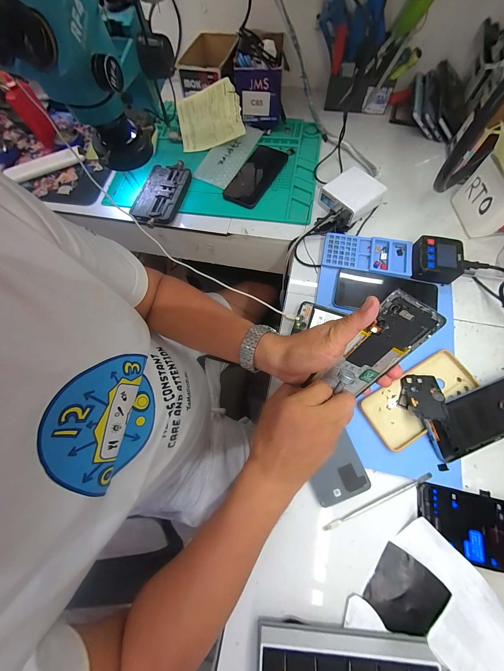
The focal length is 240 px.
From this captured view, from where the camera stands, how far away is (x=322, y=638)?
0.27m

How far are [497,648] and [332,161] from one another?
77.0 centimetres

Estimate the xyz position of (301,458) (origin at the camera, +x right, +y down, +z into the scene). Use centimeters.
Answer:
(5.1, 12.6, 24.5)

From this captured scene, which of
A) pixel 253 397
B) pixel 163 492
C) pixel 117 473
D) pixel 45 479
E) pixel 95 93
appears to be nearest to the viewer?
pixel 45 479

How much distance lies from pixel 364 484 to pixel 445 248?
39.0 centimetres

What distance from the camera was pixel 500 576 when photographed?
289 mm

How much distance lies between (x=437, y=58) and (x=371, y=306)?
73.0 cm

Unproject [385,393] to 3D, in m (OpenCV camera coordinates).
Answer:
(0.200, 0.087, 0.359)

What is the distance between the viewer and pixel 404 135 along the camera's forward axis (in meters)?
0.56

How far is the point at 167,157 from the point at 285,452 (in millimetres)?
658

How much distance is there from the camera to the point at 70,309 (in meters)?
0.22

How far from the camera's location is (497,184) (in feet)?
1.29

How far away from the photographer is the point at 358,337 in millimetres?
267

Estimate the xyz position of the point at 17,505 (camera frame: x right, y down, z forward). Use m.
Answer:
(-0.173, 0.125, 0.177)

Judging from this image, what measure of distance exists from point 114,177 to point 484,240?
77.0cm

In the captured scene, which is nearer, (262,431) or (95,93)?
(262,431)

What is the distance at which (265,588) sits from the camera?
0.992 feet

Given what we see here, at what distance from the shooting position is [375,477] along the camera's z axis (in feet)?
1.08

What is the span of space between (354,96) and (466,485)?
2.570ft

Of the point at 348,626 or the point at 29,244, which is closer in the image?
the point at 29,244

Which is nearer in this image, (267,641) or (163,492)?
(267,641)

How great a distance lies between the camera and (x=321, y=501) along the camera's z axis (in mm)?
322

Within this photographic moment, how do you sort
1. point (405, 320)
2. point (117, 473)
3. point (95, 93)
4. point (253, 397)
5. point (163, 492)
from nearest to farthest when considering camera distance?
point (405, 320) → point (117, 473) → point (95, 93) → point (163, 492) → point (253, 397)
